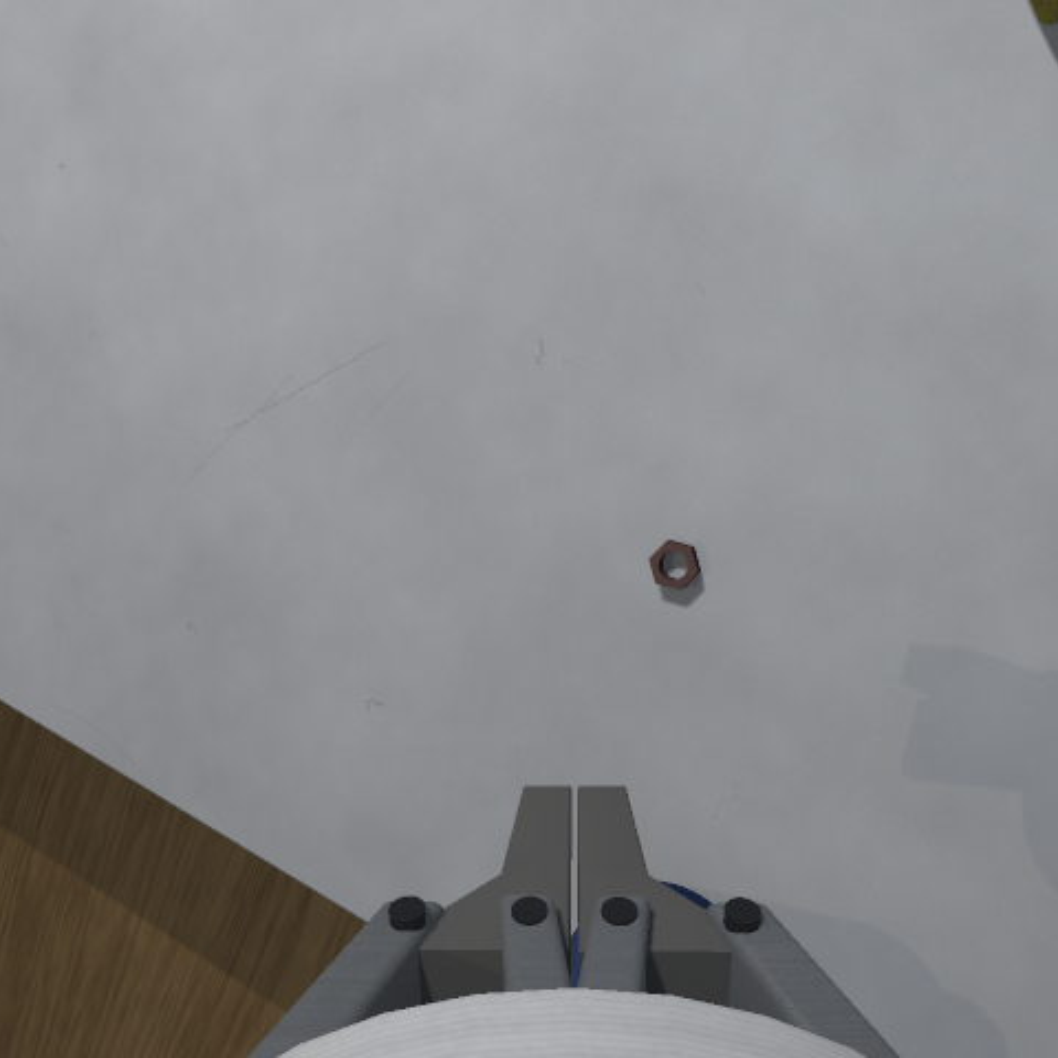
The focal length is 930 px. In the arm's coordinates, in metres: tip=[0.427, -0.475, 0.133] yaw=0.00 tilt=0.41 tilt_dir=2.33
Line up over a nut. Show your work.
Nut: pixel (664, 576)
Where the gripper would land: (703, 665)
Gap right in the picture ≈ -0.011 m
Gap up in the picture ≈ 0.026 m
Picture right, in the arm's axes = (cos(yaw), sin(yaw)) = (cos(0.00), sin(0.00)) = (1.000, 0.000)
Picture up, in the arm's axes = (-sin(yaw), cos(yaw)) = (0.000, 1.000)
Move = gap right × picture right + gap up × picture up = -0.011 × (1.000, 0.000) + 0.026 × (0.000, 1.000) = (-0.011, 0.026) m
New position = tip + move = (0.427, -0.475) + (-0.011, 0.026) = (0.416, -0.449) m
Distance to move = √((-0.011)² + 0.026²) = 0.028 m
Already lined up (within 0.02 m)? 0.028 ≥ 0.02, so no
